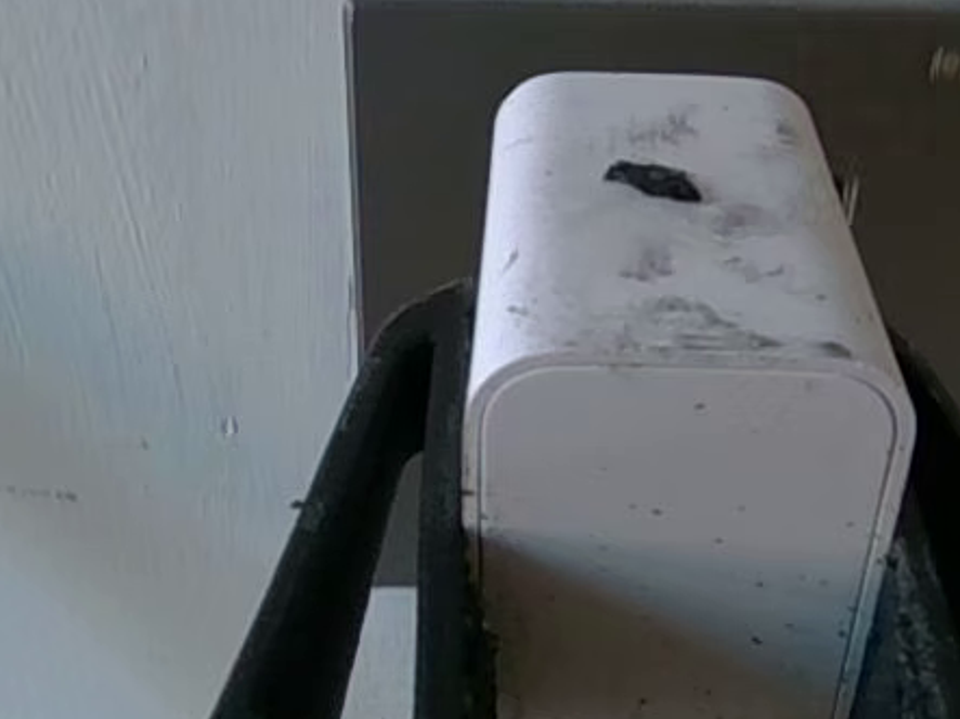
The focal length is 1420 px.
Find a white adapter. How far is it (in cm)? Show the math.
Position in the image: (688, 410)
Edge pixels: (467, 483), (898, 500)
Size in the image = sqrt((898 - 467)^2 + (500 - 483)^2) = 431 px
Actual size: about 2.9 cm
Depth = focal length * actual size / size in the image = 1420 * 2.9 / 431 = 9.6 cm
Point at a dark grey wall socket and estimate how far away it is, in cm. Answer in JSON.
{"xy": [928, 74], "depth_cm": 17.3}
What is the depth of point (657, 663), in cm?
10.4
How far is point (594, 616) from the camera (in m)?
0.102
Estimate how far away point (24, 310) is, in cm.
19.7
